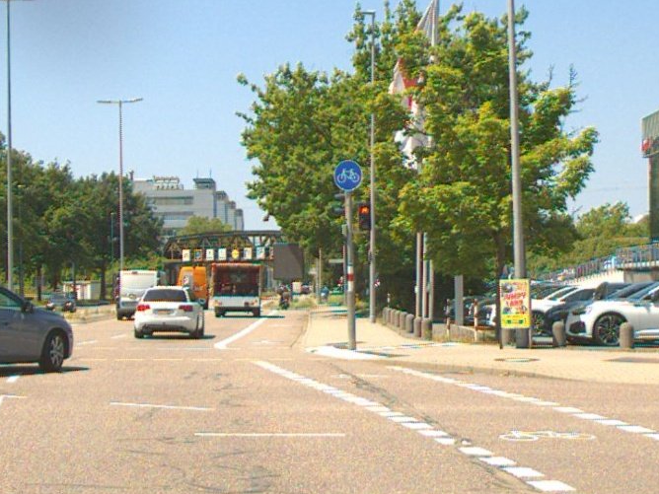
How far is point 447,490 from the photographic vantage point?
11.2 meters

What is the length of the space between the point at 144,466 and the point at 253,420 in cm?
386

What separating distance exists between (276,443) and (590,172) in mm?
19681

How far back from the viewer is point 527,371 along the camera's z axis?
24660 mm

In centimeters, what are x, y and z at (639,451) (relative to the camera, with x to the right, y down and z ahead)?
(261, 164, 1335)

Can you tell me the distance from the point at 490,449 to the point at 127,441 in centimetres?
326

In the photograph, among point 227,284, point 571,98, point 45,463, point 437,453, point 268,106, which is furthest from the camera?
point 227,284

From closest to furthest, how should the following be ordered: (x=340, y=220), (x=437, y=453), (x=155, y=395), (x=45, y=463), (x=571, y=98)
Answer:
(x=45, y=463) < (x=437, y=453) < (x=155, y=395) < (x=571, y=98) < (x=340, y=220)

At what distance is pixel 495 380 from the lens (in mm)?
23064

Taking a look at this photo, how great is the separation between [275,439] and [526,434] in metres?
2.32

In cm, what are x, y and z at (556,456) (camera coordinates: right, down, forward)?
(187, 164, 1311)

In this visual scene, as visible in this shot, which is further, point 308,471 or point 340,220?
point 340,220

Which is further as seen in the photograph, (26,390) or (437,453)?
(26,390)

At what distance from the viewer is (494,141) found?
108 feet

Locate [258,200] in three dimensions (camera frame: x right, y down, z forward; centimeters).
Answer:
(-301, -190, 6814)

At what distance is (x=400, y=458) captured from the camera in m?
12.8

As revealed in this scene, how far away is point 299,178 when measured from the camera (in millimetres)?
64761

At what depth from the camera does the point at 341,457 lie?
42.8 feet

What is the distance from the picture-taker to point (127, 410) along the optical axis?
57.6 ft

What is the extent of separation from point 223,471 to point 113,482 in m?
0.98

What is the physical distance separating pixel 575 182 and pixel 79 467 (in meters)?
21.7

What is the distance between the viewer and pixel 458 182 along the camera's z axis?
3489cm

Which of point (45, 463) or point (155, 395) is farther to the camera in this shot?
point (155, 395)
